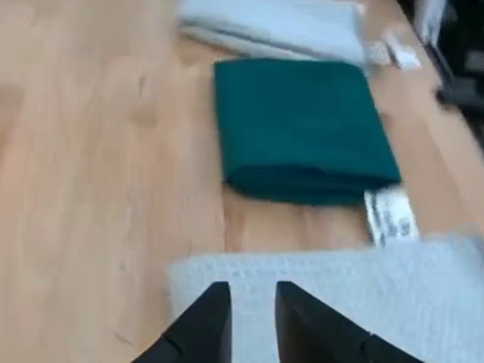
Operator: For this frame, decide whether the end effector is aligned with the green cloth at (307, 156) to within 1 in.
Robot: no
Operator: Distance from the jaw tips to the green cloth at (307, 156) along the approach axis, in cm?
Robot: roughly 16.9 cm
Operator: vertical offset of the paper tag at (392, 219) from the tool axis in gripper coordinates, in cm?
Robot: down by 4.0 cm
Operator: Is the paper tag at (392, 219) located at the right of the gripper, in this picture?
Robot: yes
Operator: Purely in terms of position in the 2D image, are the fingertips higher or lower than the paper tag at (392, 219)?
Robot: lower
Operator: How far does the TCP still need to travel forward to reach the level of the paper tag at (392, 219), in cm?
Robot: roughly 17.0 cm
